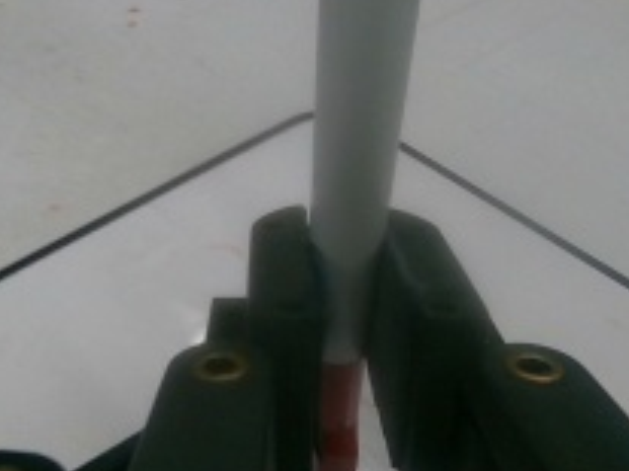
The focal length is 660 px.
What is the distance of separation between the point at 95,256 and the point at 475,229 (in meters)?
0.107

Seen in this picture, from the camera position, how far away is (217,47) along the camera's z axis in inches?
10.16

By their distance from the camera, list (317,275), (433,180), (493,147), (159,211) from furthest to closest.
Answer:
(493,147) → (433,180) → (159,211) → (317,275)

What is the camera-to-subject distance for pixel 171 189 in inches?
7.57

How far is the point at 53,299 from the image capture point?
0.524ft

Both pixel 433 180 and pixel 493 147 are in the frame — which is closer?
pixel 433 180

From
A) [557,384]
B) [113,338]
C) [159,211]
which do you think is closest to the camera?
[557,384]

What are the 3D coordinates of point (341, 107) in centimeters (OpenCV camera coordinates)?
(0.3, -1.5, 7.8)

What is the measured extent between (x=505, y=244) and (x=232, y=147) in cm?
9.0

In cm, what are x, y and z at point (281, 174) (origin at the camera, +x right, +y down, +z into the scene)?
(-1.0, -1.9, 20.3)

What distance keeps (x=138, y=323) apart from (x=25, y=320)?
1.05 inches

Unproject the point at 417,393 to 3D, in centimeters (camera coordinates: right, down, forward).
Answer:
(1.2, 1.8, 7.7)

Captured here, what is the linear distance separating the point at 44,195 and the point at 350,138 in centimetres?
13.8

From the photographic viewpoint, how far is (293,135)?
8.58 inches

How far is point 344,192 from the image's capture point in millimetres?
85

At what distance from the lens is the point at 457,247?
0.189 metres

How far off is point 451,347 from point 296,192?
5.00 inches

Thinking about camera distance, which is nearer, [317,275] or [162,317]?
[317,275]

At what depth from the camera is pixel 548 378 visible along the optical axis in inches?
2.75

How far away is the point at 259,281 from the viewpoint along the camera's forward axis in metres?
0.083

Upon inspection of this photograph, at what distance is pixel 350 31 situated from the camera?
72 mm

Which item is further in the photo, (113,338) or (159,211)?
(159,211)

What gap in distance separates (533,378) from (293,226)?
0.041 meters
